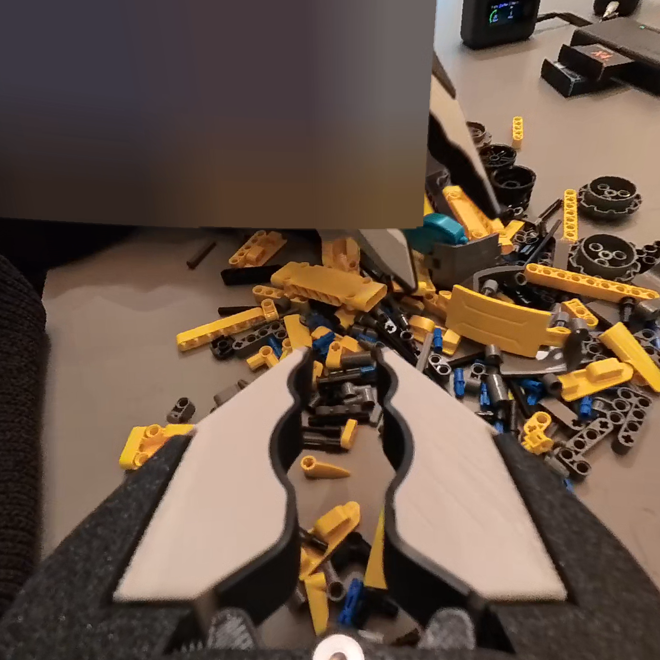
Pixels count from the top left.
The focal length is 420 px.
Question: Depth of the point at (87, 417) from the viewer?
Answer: 238 millimeters

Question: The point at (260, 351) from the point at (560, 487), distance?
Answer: 189 millimeters

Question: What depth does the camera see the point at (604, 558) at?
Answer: 61 millimeters

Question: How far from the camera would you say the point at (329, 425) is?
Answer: 210 millimeters

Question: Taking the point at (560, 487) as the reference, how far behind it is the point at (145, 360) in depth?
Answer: 186 millimeters

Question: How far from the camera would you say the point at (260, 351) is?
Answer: 244 millimeters

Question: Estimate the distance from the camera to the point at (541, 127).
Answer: 393 millimeters

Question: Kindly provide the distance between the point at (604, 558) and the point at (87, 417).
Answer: 252 millimeters

